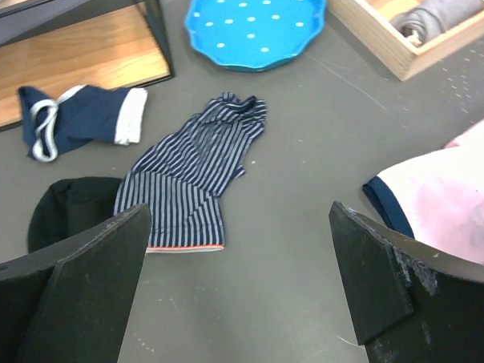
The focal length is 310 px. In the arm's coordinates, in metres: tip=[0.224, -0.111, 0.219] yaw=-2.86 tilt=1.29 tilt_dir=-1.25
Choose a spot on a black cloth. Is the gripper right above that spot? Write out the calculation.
Black cloth: pixel (74, 204)
Where the gripper would land: (268, 266)
Gap right in the picture ≈ -0.190 m
Gap up in the picture ≈ 0.053 m
Picture right, in the arm's axes = (cos(yaw), sin(yaw)) = (cos(-2.86), sin(-2.86)) = (-0.961, -0.278)
Picture up, in the arm's axes = (-sin(yaw), cos(yaw)) = (0.278, -0.961)
Move = gap right × picture right + gap up × picture up = -0.190 × (-0.961, -0.278) + 0.053 × (0.278, -0.961) = (0.197, 0.002) m
Target = tip + move = (0.224, -0.111) + (0.197, 0.002) = (0.421, -0.109) m
Distance to move = √(0.197² + 0.002²) = 0.197 m
Lined up (within 0.02 m)? 0.197 ≥ 0.02, so no
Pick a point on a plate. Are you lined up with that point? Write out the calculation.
Plate: pixel (251, 24)
Where the gripper would land: (268, 266)
Gap right in the picture ≈ -0.011 m
Gap up in the picture ≈ 0.333 m
Picture right, in the arm's axes = (cos(yaw), sin(yaw)) = (cos(-2.86), sin(-2.86)) = (-0.961, -0.278)
Picture up, in the arm's axes = (-sin(yaw), cos(yaw)) = (0.278, -0.961)
Move = gap right × picture right + gap up × picture up = -0.011 × (-0.961, -0.278) + 0.333 × (0.278, -0.961) = (0.103, -0.317) m
Target = tip + move = (0.224, -0.111) + (0.103, -0.317) = (0.327, -0.428) m
Distance to move = √(0.103² + (-0.317)²) = 0.333 m
Lined up (within 0.02 m)? 0.333 ≥ 0.02, so no
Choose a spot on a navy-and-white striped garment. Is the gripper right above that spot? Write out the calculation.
Navy-and-white striped garment: pixel (181, 176)
Where the gripper would land: (268, 266)
Gap right in the picture ≈ -0.097 m
Gap up in the picture ≈ 0.100 m
Picture right, in the arm's axes = (cos(yaw), sin(yaw)) = (cos(-2.86), sin(-2.86)) = (-0.961, -0.278)
Picture up, in the arm's axes = (-sin(yaw), cos(yaw)) = (0.278, -0.961)
Move = gap right × picture right + gap up × picture up = -0.097 × (-0.961, -0.278) + 0.100 × (0.278, -0.961) = (0.121, -0.069) m
Target = tip + move = (0.224, -0.111) + (0.121, -0.069) = (0.345, -0.180) m
Distance to move = √(0.121² + (-0.069)²) = 0.139 m
Lined up (within 0.02 m)? 0.139 ≥ 0.02, so no
